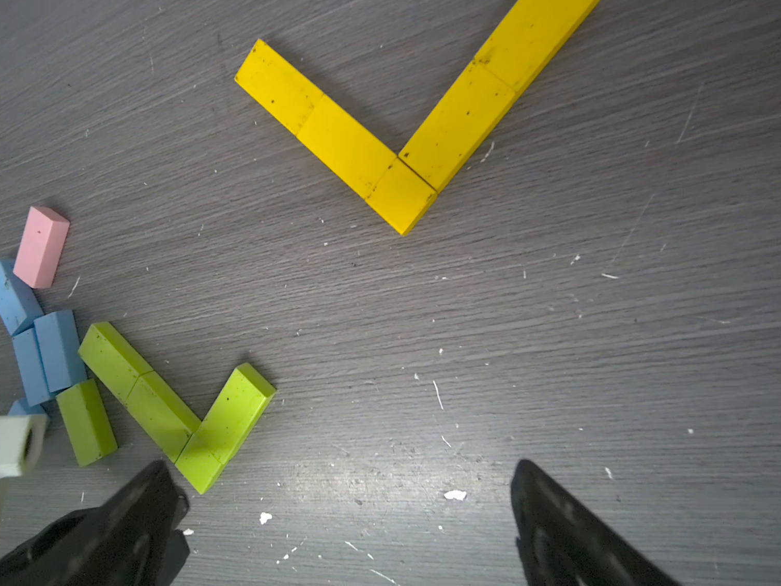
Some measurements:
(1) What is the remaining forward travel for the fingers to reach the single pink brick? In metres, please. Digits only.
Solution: 0.214
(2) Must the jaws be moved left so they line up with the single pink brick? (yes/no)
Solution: Yes
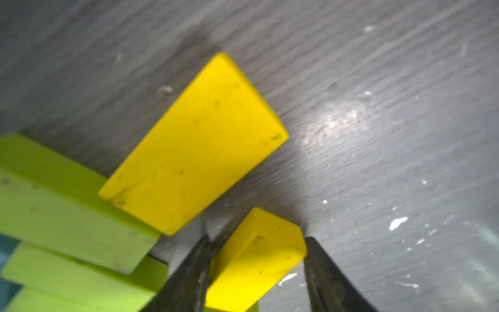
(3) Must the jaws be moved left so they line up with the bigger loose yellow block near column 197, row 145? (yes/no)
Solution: Yes
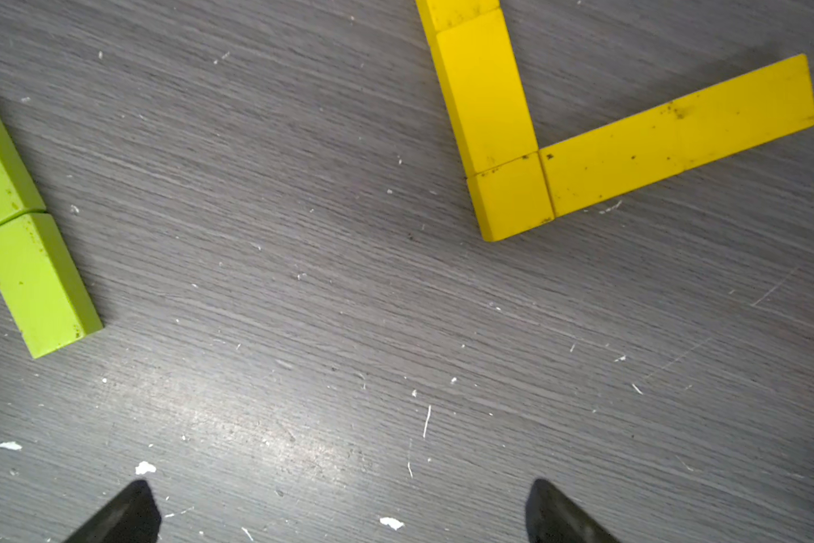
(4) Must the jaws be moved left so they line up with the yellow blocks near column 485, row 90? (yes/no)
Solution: No
